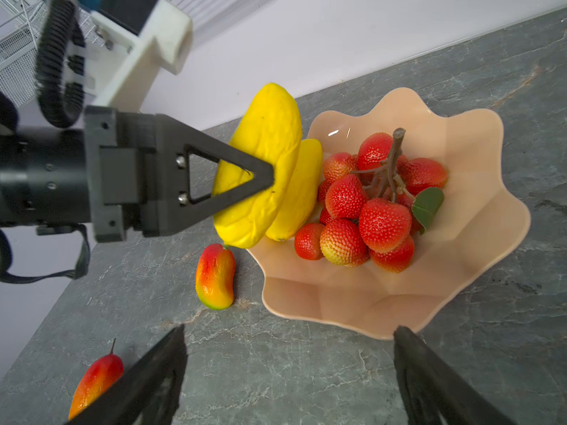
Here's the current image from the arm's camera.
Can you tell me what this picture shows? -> A robot gripper holds a bright yellow fruit-like object at the edge of a wavy-rimmed peach bowl containing a bunch of red lychee-like fruits.
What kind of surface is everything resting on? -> Everything rests on a dark grey, stone-look surface with faint veins.
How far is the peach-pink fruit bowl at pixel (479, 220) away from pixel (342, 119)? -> 18.8 cm
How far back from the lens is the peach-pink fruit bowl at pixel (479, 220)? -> 17.6 cm
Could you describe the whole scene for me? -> A black robot gripper is holding a lumpy yellow fruit-like object over the side of a scalloped peach bowl. The bowl holds another yellow piece and a cluster of bumpy red fruits with a brown stem and a green leaf. Two red and yellow mango-like fruits lie outside the bowl on the grey surface, and a pale wall is behind.
